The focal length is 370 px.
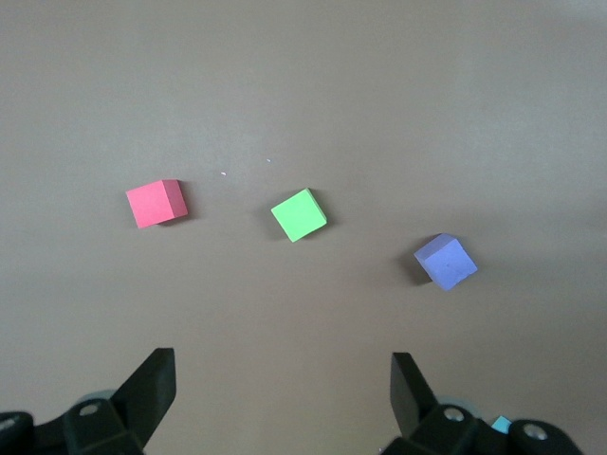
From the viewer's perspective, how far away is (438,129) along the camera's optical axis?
0.576m

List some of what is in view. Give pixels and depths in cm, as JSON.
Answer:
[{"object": "purple block", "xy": [445, 262], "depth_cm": 53.9}, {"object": "green block", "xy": [299, 215], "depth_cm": 54.4}, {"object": "red cube", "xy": [158, 204], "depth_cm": 55.8}]

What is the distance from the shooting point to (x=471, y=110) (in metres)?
0.570

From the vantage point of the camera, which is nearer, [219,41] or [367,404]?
[219,41]

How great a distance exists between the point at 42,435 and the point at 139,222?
0.502 meters

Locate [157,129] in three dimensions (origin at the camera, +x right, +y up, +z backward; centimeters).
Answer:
(-24.1, 16.6, -59.4)

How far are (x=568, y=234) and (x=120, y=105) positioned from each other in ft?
2.473

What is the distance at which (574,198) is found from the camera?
580mm

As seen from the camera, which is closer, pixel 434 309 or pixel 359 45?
pixel 359 45

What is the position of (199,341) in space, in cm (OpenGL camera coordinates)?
(-18.6, -19.2, -64.0)

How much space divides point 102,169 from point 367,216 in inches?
17.51

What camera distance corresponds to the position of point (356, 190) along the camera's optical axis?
59.4cm

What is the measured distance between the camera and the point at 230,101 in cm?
58.4

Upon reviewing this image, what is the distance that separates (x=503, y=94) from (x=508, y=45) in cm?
7.1

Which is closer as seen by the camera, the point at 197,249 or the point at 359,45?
the point at 359,45

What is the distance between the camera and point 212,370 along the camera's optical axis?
64.6 centimetres

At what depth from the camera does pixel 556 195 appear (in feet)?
1.907

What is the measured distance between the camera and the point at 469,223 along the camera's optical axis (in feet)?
1.946
